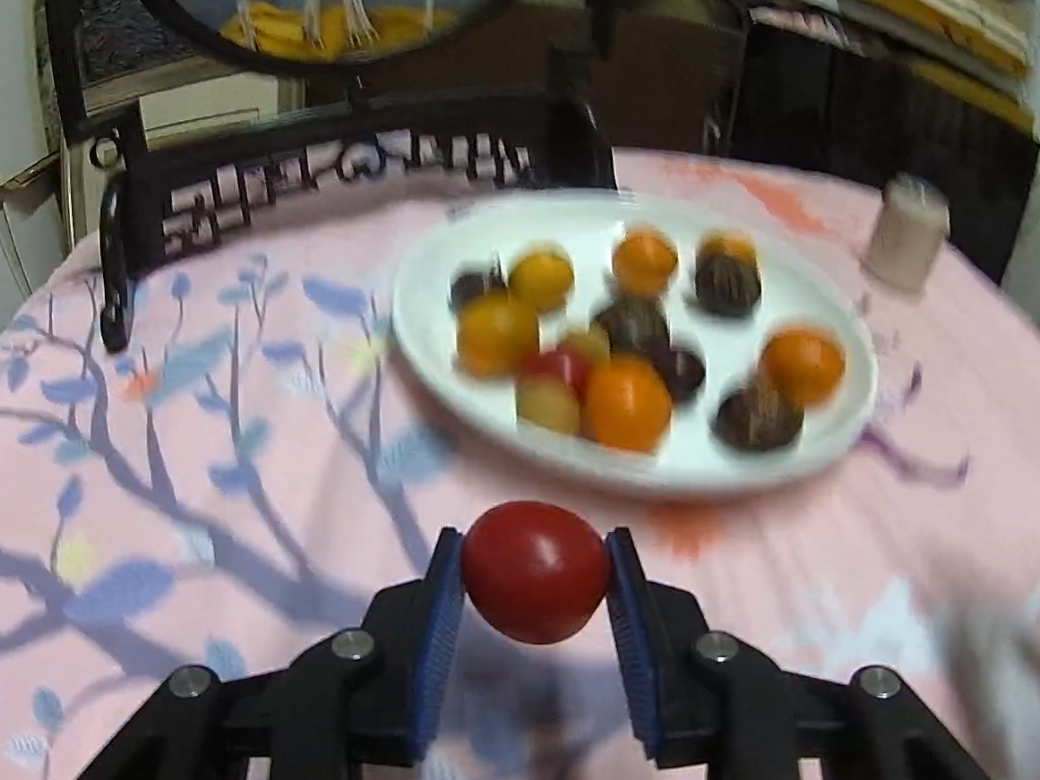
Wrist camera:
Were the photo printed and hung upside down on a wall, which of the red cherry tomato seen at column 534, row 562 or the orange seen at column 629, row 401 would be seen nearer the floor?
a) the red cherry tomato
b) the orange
b
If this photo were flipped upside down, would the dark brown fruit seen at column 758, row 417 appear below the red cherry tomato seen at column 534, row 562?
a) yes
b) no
a
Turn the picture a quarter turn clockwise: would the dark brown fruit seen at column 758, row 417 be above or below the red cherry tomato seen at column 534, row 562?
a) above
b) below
b
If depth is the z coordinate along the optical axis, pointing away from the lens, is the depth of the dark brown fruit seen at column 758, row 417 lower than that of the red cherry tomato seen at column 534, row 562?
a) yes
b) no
b
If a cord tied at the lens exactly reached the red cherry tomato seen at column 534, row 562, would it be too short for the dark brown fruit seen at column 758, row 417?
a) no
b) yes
b
